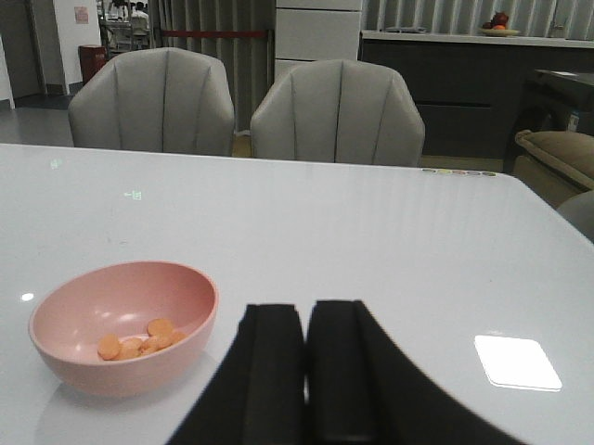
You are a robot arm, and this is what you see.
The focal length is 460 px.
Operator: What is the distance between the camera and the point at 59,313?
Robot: Maybe 37 cm.
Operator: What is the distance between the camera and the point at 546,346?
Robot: Maybe 42 cm.
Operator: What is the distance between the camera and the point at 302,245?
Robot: Maybe 58 cm.
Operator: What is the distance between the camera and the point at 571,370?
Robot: Maybe 39 cm.
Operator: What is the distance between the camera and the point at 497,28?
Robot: Maybe 292 cm.
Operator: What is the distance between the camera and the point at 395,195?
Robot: Maybe 76 cm.
